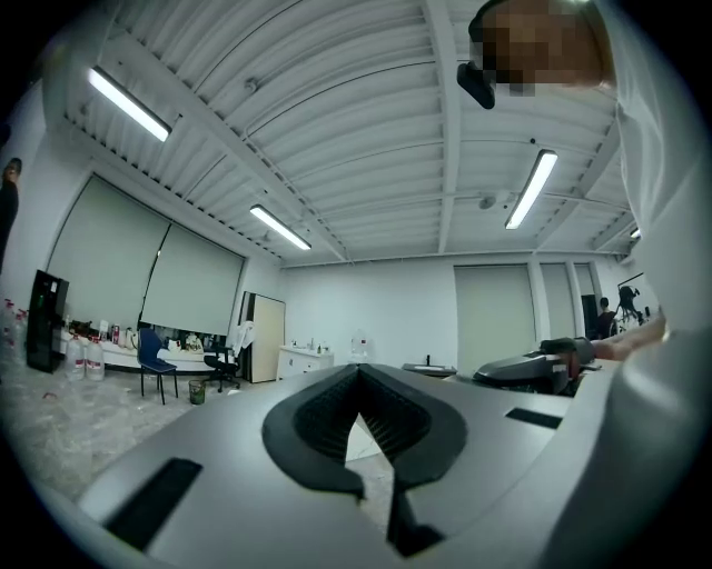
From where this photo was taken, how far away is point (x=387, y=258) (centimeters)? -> Looks like 335.4cm.
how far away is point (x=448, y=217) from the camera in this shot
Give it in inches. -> Around 80.2in.
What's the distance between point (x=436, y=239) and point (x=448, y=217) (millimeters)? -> My estimate is 935mm.
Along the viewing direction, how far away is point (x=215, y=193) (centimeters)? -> Around 201.5cm.
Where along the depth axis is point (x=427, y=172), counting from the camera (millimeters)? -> I'd estimate 1641mm.
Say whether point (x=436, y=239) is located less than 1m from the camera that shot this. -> No
